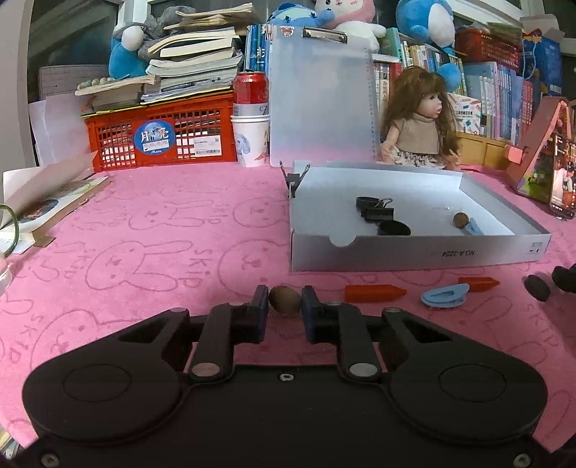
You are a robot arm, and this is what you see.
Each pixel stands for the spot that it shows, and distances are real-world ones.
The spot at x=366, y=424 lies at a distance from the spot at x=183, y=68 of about 59.4 centimetres.
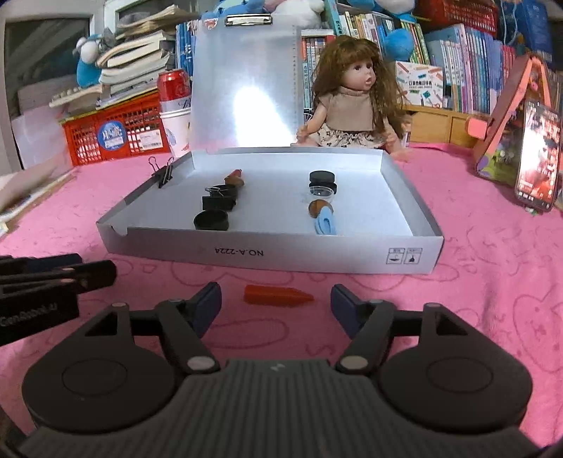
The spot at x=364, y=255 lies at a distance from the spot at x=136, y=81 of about 59.1 centimetres.
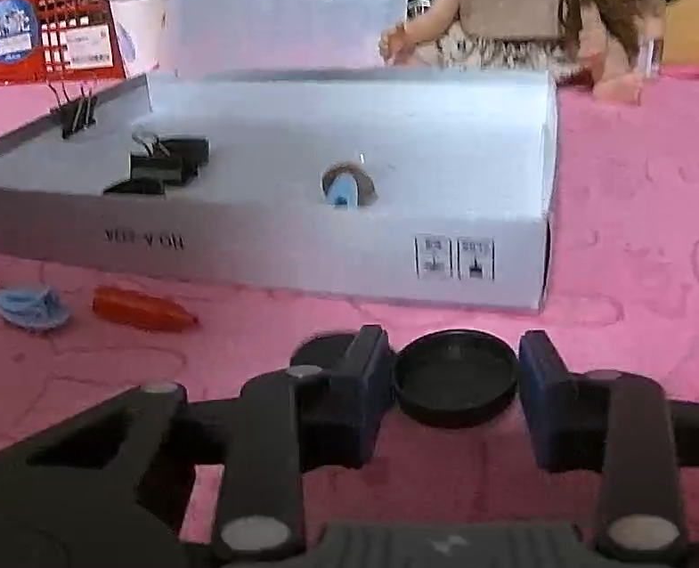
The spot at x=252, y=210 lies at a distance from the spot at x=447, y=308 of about 7.7 centimetres.
